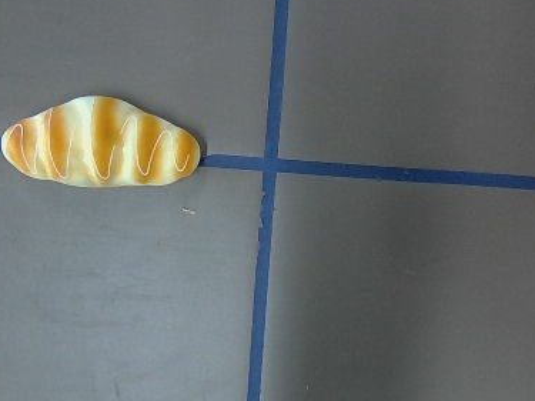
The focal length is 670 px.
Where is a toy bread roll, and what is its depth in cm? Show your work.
Position in the image: (102, 146)
Opposite edges: (2, 141), (199, 141)
Span in the image = 199 - 2 = 197 px
Physical span ≈ 12.1 cm
Depth = focal length × physical span / span in the image = 670 × 12.1 / 197 = 41.2 cm
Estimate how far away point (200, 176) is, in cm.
44.2
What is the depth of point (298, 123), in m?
0.438
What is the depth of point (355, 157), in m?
0.442
